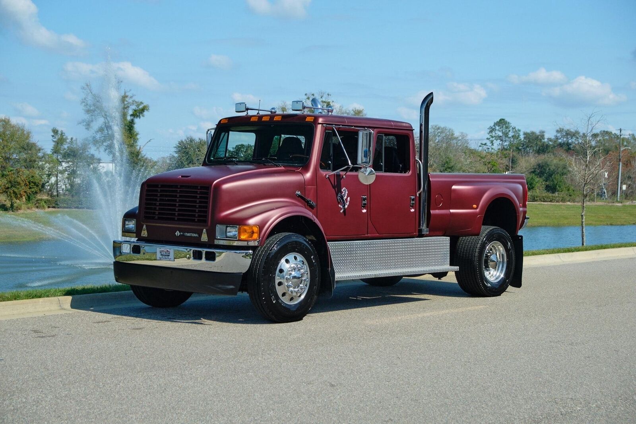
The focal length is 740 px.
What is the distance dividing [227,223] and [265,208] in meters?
0.50

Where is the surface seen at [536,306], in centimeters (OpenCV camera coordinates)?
(303, 131, 1020)

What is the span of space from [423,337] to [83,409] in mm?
3893

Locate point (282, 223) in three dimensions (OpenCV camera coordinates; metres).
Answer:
(-0.42, 0.14, 8.72)

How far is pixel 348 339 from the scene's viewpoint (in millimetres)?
7629

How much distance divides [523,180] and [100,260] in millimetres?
12662

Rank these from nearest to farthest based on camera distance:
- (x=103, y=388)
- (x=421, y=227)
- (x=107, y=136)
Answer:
(x=103, y=388), (x=421, y=227), (x=107, y=136)

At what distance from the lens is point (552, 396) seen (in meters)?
5.67

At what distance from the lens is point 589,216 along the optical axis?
5294 centimetres

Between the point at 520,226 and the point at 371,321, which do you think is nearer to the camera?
the point at 371,321

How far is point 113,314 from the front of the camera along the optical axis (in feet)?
29.2

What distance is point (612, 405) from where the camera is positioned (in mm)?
5508

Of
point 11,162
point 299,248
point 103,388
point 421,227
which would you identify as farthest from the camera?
point 11,162

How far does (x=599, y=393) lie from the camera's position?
19.0 ft

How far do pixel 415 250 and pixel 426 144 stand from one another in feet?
5.10

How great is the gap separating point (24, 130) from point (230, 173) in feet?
136

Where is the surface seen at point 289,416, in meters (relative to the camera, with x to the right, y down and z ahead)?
(-0.19, 1.39, 5.01)

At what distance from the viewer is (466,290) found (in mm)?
11133

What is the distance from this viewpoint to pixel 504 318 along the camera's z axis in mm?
9172

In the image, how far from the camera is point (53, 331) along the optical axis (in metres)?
7.75

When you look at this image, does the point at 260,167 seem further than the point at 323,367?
Yes

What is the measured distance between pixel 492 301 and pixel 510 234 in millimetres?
1633

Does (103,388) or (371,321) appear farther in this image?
(371,321)
